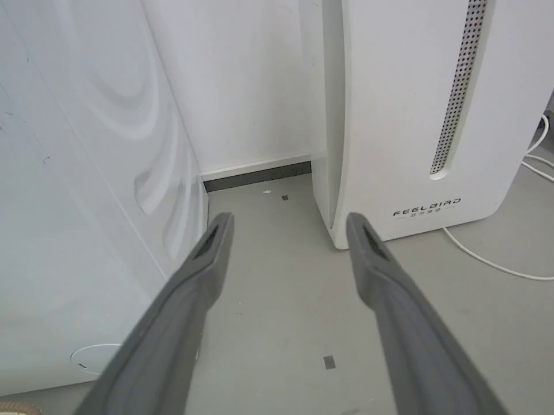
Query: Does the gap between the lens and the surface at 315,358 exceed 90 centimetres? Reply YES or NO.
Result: NO
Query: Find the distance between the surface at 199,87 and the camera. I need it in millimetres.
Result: 706 millimetres
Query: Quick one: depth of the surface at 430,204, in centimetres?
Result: 55.5 centimetres
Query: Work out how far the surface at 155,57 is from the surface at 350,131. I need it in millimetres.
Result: 459 millimetres
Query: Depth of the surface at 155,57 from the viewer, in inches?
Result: 23.7 inches
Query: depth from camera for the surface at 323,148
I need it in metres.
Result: 0.516 metres
